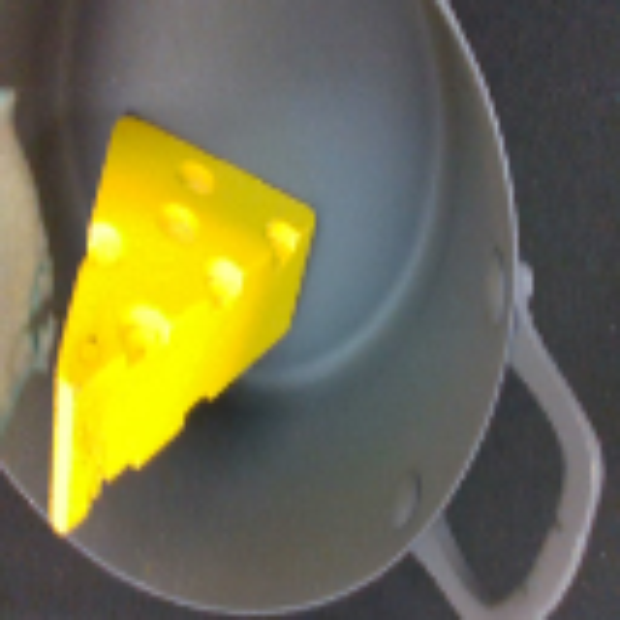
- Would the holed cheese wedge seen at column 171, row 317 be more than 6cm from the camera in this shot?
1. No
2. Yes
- 2
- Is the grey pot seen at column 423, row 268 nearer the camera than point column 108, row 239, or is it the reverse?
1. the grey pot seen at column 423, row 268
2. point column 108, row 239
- 2
